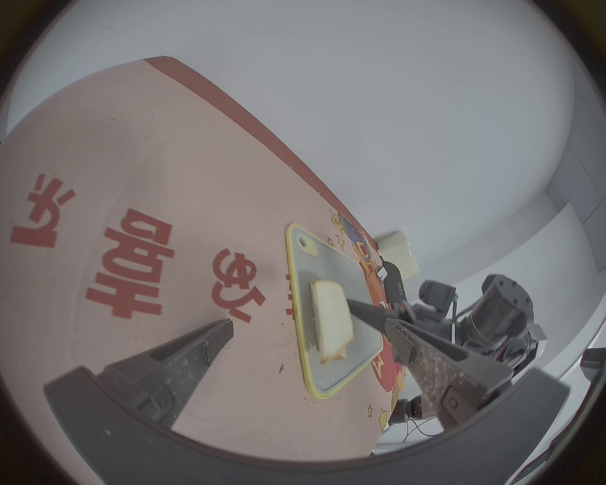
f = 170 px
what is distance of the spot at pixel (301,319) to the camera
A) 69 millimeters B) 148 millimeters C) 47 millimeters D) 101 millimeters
B) 148 millimeters
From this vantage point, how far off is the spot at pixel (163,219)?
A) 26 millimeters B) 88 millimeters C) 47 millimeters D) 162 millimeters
B) 88 millimeters
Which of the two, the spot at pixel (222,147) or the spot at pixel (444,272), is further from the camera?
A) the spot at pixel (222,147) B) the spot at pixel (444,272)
B) the spot at pixel (444,272)
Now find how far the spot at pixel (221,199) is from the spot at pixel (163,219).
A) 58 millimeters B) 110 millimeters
A) 58 millimeters
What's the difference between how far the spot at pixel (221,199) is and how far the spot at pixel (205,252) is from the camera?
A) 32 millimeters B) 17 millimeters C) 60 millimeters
A) 32 millimeters
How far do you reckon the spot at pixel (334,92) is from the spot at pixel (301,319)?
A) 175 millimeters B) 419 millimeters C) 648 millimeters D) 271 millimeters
B) 419 millimeters
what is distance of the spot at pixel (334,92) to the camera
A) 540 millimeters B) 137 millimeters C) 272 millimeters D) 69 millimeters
C) 272 millimeters
